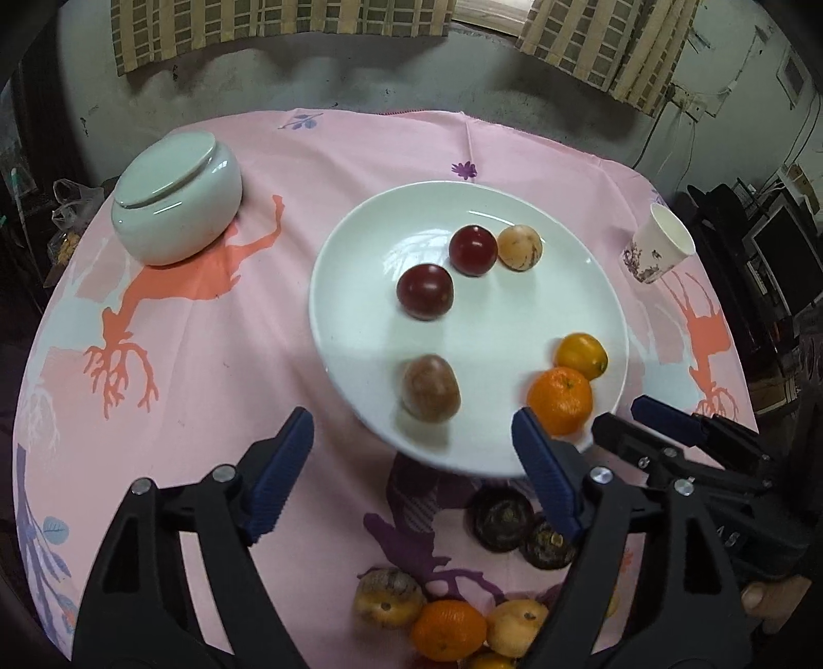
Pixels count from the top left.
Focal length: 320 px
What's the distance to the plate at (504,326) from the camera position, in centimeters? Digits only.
24.5
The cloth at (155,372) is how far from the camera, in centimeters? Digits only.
17.9
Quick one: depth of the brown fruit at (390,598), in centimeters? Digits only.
12.5
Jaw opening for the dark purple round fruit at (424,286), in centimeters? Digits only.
3.9
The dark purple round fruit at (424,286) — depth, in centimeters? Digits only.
20.4
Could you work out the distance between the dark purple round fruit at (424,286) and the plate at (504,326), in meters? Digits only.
0.081
